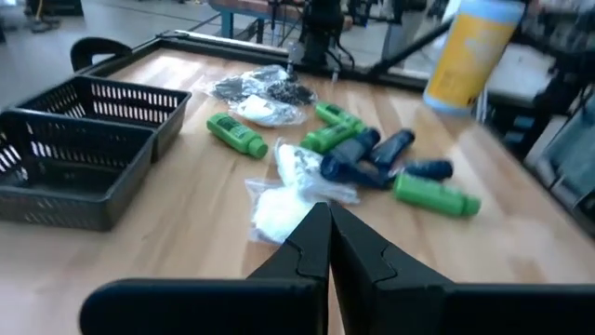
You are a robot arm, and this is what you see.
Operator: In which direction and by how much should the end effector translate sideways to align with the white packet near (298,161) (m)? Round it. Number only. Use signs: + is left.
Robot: +0.01
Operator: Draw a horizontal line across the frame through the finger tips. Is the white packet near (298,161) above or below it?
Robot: above
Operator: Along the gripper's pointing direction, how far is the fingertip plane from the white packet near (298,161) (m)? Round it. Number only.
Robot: 0.24
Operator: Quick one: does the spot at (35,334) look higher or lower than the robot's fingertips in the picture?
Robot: lower
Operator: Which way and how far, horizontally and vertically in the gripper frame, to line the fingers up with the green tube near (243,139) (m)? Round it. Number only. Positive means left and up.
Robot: (+0.09, -0.04)
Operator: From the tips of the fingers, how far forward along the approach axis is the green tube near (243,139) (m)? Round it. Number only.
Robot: 0.29
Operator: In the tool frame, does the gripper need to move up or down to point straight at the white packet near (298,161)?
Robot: down
